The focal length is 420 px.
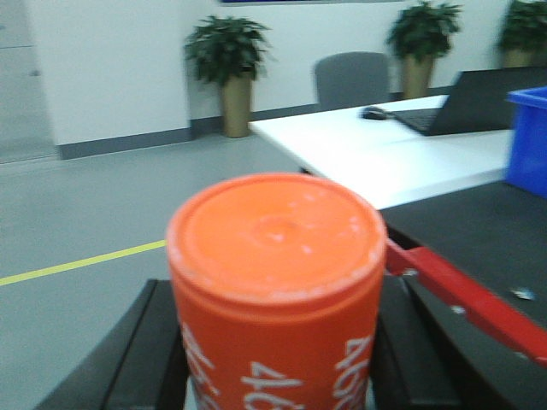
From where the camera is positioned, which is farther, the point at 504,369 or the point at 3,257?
the point at 3,257

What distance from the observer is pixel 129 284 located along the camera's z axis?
1733 mm

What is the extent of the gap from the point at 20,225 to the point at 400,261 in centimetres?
215.8

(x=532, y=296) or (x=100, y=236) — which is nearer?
(x=532, y=296)

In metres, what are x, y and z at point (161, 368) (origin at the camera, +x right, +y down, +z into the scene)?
(-0.021, 0.034, 0.081)

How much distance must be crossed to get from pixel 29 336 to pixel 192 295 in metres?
1.696

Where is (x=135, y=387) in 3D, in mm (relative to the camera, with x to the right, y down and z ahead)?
(-25, 35, 76)

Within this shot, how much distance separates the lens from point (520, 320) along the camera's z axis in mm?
506

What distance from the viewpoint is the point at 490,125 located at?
49.24 inches

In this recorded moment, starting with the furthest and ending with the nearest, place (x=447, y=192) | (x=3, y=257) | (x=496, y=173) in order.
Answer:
(x=3, y=257) → (x=496, y=173) → (x=447, y=192)

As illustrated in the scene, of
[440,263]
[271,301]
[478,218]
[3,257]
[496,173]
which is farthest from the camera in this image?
[3,257]

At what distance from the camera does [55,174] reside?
284.4 centimetres

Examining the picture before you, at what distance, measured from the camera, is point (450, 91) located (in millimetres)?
1101

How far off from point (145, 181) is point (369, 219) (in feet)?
9.020

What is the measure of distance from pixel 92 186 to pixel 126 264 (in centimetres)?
97.8

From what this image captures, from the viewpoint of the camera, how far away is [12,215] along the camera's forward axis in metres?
2.293

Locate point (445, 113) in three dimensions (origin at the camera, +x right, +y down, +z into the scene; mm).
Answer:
(473, -216, 1176)

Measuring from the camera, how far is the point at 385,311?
9.5cm

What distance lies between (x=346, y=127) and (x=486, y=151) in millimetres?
411

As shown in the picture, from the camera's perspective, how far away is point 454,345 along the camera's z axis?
80 mm

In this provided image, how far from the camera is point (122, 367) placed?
3.14 inches

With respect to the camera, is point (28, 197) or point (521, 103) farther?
point (28, 197)

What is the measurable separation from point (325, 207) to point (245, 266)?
0.083 feet
